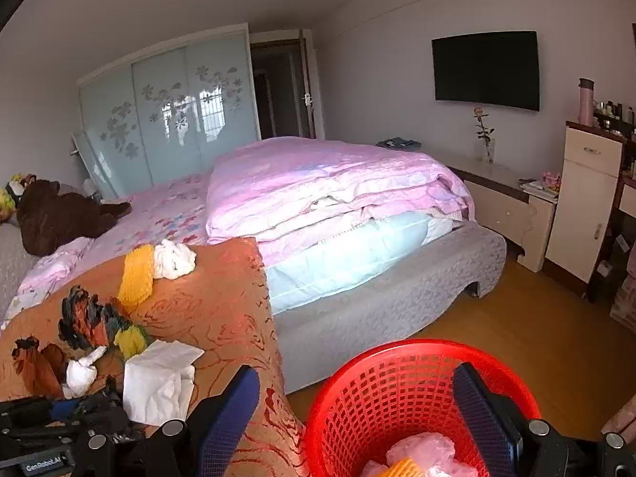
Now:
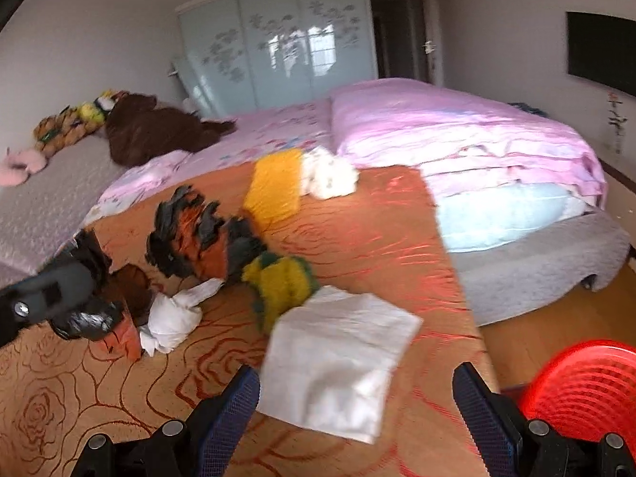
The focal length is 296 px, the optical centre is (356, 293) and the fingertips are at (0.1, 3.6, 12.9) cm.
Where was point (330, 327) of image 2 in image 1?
[148, 362]
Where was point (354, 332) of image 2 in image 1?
[159, 362]
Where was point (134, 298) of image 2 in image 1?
[56, 367]
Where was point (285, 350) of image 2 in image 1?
[131, 379]
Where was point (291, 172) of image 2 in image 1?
[146, 263]
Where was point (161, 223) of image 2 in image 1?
[65, 313]
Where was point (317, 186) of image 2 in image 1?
[166, 270]
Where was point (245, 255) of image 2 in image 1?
[116, 328]
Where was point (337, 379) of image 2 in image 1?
[154, 390]
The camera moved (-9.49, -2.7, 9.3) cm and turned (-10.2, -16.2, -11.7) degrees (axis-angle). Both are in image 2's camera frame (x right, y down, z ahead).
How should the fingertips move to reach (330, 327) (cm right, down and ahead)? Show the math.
In image 1: (148, 362)
Lens distortion: too large to triangulate
Depth by eye ≈ 13.6 cm
Right of the camera = (x - centre x) · depth / focal length = (330 - 356) · 13.6 / 296 = -1.2 cm
Down from the camera = (y - centre y) · depth / focal length = (327 - 293) · 13.6 / 296 = 1.6 cm
From the fingertips = (right, down, depth) - fingertips = (-1.2, 1.6, 13.6) - (0.1, 3.6, 12.9) = (-1.3, -2.0, 0.7) cm
Between the fingers? no
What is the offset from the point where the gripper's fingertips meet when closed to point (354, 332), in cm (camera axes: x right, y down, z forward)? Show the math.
In image 1: (159, 362)
Lens distortion: too large to triangulate
Depth by eye ≈ 13.4 cm
Right of the camera = (x - centre x) · depth / focal length = (354 - 356) · 13.4 / 296 = -0.1 cm
Down from the camera = (y - centre y) · depth / focal length = (332 - 293) · 13.4 / 296 = 1.8 cm
From the fingertips = (right, down, depth) - fingertips = (-0.1, 1.8, 13.4) - (0.1, 3.6, 12.9) = (-0.2, -1.8, 0.5) cm
Between the fingers? maybe
